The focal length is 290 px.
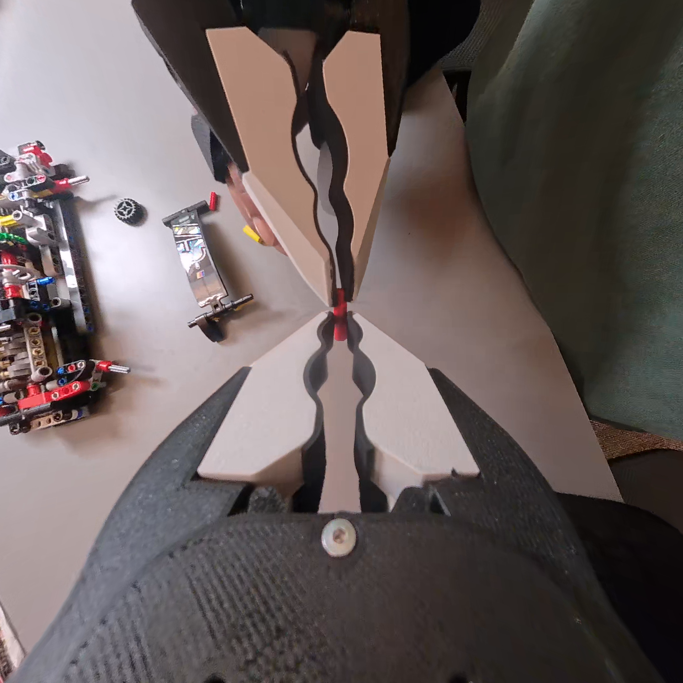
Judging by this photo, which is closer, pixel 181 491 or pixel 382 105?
pixel 181 491

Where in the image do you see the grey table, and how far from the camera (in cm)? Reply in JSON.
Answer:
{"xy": [111, 92], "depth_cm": 26.1}

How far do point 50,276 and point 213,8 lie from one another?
0.26 m

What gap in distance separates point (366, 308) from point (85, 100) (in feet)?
1.05

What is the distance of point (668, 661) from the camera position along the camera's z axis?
0.19 m

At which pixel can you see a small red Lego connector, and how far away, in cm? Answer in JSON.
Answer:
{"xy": [339, 321], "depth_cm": 14.2}

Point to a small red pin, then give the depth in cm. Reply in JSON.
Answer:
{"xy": [213, 199], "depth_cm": 24.6}

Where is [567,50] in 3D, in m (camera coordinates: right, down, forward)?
(0.123, -0.158, 0.155)

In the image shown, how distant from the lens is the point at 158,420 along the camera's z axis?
234 mm

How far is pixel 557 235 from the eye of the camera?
191 millimetres

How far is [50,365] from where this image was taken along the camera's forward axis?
0.22 meters

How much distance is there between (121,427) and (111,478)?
0.04 metres

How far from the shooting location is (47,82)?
0.26m

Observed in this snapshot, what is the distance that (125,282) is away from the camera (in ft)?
0.81

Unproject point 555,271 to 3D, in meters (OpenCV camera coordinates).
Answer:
(0.150, -0.049, 0.202)

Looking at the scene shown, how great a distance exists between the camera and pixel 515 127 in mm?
192

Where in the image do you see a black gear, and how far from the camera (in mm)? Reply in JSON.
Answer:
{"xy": [129, 210], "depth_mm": 243}

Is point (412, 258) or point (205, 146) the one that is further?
point (412, 258)

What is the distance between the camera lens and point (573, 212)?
0.582ft

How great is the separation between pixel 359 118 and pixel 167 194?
0.708ft

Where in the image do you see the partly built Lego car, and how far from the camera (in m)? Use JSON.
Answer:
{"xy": [40, 295], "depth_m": 0.217}

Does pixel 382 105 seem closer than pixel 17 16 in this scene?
Yes
